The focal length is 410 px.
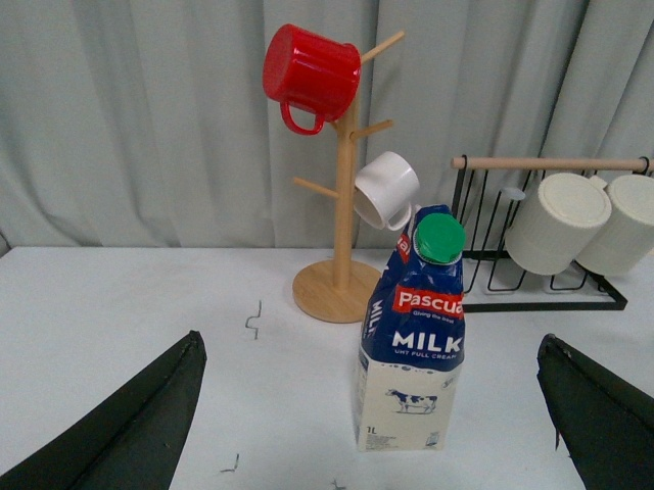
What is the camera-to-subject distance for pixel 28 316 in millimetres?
488

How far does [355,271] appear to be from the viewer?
1.825 ft

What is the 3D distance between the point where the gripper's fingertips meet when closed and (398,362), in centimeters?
19.0

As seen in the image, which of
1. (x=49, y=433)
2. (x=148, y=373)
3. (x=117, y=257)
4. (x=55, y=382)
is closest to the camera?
(x=148, y=373)

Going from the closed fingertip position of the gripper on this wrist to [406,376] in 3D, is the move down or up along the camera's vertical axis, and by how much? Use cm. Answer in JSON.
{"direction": "down", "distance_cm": 6.6}

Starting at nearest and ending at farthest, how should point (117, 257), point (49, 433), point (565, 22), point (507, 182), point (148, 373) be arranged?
1. point (148, 373)
2. point (49, 433)
3. point (565, 22)
4. point (507, 182)
5. point (117, 257)

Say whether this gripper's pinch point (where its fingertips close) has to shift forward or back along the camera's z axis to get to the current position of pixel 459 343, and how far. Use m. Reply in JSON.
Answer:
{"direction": "forward", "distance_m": 0.167}

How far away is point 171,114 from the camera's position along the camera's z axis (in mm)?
485

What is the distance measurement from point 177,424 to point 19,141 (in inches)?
22.93

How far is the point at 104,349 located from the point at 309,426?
24.8 centimetres

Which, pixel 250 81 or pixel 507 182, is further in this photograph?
pixel 507 182

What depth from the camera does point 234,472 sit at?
13.03 inches

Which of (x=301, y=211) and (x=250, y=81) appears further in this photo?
(x=301, y=211)

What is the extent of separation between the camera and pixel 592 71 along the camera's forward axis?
46.8 centimetres

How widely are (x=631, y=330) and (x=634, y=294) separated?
0.09m

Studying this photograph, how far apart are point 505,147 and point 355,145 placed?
22.6 centimetres

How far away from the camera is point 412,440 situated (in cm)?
33.5

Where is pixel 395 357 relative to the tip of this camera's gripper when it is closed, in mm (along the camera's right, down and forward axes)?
(38, 51, 176)

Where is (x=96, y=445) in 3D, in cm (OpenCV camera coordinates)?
(-3.7, 3.1, 6.4)

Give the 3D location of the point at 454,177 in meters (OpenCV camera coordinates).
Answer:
(0.173, -0.101, 0.553)

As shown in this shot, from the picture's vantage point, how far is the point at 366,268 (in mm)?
562

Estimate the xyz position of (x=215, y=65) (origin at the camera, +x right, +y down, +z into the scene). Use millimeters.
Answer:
(-127, -211, 460)

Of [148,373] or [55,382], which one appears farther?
[55,382]

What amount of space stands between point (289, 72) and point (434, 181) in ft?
0.92

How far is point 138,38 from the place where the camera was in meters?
0.43

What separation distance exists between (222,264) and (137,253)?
0.14 m

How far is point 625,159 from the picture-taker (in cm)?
47.9
